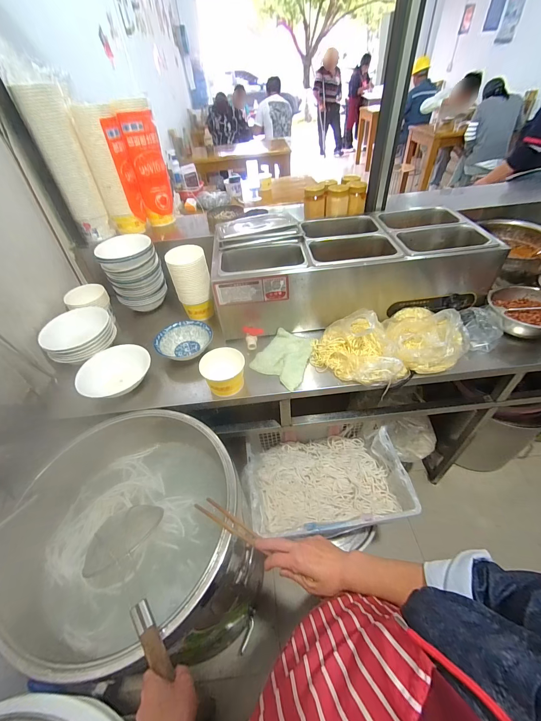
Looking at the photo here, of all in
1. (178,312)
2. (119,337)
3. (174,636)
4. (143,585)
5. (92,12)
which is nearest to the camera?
(174,636)

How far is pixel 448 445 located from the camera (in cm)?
135.5

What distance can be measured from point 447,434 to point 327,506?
0.764 m

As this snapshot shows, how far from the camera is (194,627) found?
21.05 inches

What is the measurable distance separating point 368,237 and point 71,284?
41.45 inches

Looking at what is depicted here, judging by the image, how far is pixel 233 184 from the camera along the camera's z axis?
6.927 feet

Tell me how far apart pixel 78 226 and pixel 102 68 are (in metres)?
1.311

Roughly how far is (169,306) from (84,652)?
978 millimetres

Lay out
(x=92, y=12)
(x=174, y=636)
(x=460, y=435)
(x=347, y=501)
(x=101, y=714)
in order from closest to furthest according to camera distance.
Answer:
1. (x=101, y=714)
2. (x=174, y=636)
3. (x=347, y=501)
4. (x=460, y=435)
5. (x=92, y=12)

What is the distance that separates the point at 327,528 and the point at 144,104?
56.83 inches

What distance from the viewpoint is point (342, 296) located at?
3.187 ft

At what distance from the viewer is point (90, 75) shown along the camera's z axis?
1.626 metres

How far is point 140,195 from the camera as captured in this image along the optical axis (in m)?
1.100

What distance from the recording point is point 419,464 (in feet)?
4.684

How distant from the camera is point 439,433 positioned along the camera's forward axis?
4.543 ft

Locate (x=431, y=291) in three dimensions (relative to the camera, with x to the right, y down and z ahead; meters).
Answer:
(0.556, -0.238, 1.026)

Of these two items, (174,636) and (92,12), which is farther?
(92,12)

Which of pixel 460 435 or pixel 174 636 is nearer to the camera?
pixel 174 636

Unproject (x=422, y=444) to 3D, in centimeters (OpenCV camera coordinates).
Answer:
(58.2, 32.1, 113.6)

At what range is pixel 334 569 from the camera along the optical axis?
0.440 m

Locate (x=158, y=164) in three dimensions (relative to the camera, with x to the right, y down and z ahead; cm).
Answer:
(-40.6, -71.2, 108.2)

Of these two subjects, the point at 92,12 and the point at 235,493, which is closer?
the point at 235,493

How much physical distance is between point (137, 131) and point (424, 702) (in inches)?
54.16
